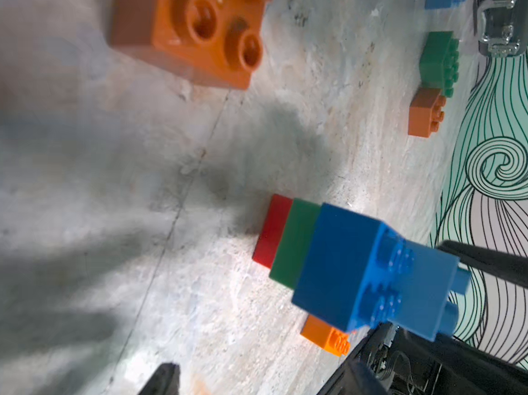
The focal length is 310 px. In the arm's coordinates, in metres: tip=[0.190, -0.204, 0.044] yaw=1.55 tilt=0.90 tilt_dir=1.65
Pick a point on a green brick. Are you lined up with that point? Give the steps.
Green brick: pixel (292, 249)
Where the gripper would land if it went straight down: (180, 314)
Error right in the picture ≈ 0.037 m
Error up in the picture ≈ 0.020 m
Picture right, in the arm's axes = (cos(yaw), sin(yaw)) = (cos(1.55), sin(1.55)) = (0.021, 1.000)
Picture up, in the arm's axes = (-sin(yaw), cos(yaw)) = (-1.000, 0.021)
Move = error right * picture right + error up * picture up = 0.037 * (0.021, 1.000) + 0.020 * (-1.000, 0.021) = (-0.019, 0.037) m
New position = tip + move = (0.190, -0.204) + (-0.019, 0.037) = (0.171, -0.167) m
Distance to move = sqrt((-0.019)^2 + 0.037^2) = 0.042 m
Lined up (within 0.02 m)? 0.042 >= 0.02, so no
